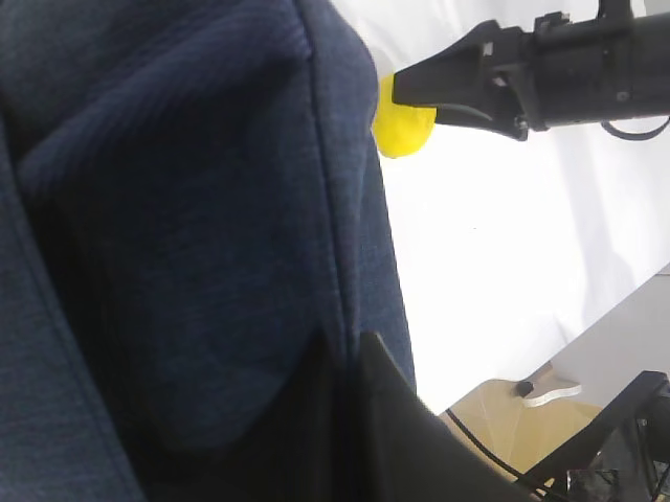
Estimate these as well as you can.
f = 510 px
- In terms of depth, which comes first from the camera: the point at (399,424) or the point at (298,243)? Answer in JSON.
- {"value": "point at (399,424)"}
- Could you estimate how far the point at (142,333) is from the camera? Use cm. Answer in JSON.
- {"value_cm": 10.8}
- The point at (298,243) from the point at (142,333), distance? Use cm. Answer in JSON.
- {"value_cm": 3.8}
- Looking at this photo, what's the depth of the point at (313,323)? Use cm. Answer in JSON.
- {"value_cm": 10.6}
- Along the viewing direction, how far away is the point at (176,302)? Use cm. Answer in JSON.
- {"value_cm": 10.7}
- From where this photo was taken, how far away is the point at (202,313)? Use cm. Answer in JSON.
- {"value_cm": 10.7}
